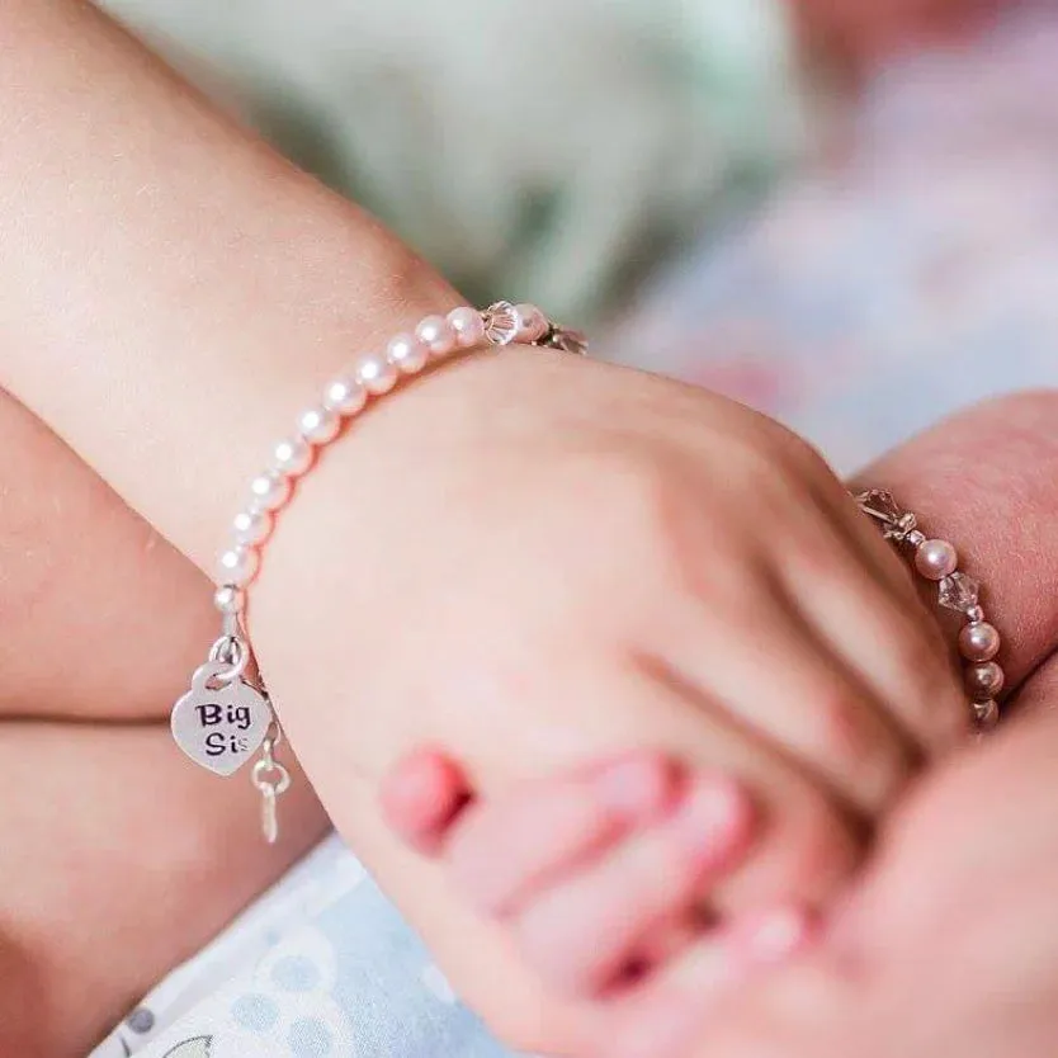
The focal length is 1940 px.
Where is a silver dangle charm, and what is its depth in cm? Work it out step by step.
Position in the image: (222, 712)
Edge pixels: (216, 774), (230, 636)
Apparent size = √((230 - 216)² + (774 - 636)²) = 139 px
Real size ≈ 1.5 cm
Distance = focal length × real size / apparent size = 1940 × 1.5 / 139 = 20.9 cm
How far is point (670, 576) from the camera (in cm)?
18.1
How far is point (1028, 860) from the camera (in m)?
0.164
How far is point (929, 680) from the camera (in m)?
0.189
